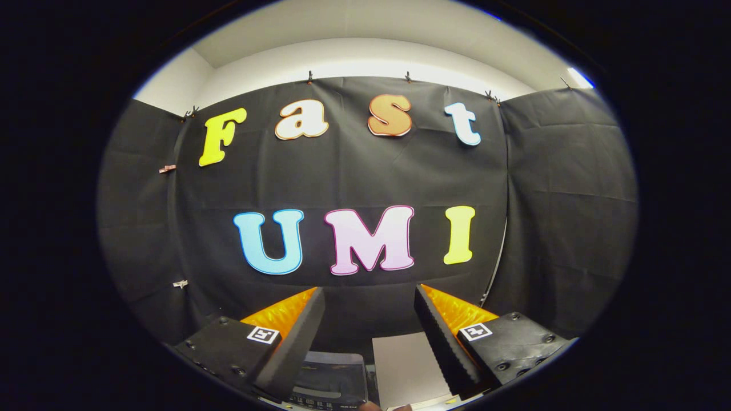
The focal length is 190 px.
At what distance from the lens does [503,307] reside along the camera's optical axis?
28.67 inches

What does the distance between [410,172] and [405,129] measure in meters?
0.235

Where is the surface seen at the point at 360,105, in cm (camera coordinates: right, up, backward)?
(-4.3, 56.2, -72.0)

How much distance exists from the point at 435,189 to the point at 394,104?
50.4 cm

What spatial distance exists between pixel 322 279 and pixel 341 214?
0.323 m

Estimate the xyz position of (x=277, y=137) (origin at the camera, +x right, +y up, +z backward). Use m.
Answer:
(-0.402, 0.376, -0.685)

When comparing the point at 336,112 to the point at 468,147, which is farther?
the point at 468,147

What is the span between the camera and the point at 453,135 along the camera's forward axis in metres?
0.779

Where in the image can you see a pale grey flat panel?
[405,365]

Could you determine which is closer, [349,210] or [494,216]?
[349,210]

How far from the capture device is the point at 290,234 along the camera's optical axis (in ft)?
2.284

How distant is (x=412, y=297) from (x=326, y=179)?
69.6 cm

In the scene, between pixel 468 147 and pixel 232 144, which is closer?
pixel 232 144

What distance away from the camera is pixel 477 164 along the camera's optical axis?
0.800 m

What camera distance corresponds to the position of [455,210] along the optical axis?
2.556 feet

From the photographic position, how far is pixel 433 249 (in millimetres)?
769

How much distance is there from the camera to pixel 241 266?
662 millimetres

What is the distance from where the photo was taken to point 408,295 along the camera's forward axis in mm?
758
